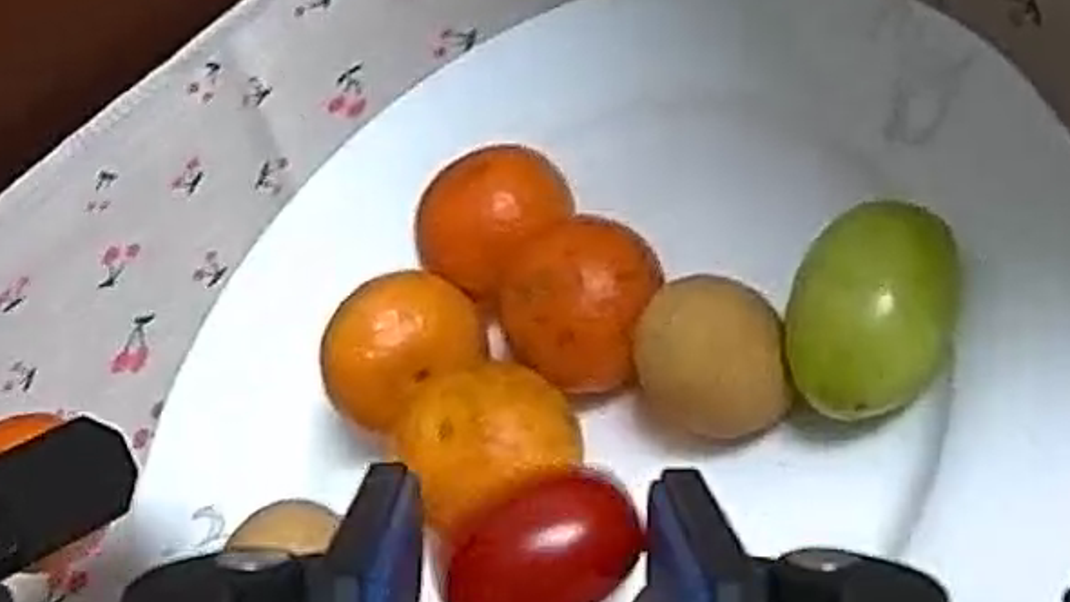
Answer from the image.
Q1. Would a 5 cm gap between the fingers be too small for the green fruit located at x=876, y=291? Answer yes or no.
A1. No.

Q2. I need the white plate located at x=715, y=111 at the green fruit located at x=876, y=291. Do I move it left or right in the picture?
A2. Right.

Q3. Which vertical direction in the frame gets the white plate located at x=715, y=111 over to the green fruit located at x=876, y=291?
A3. Down.

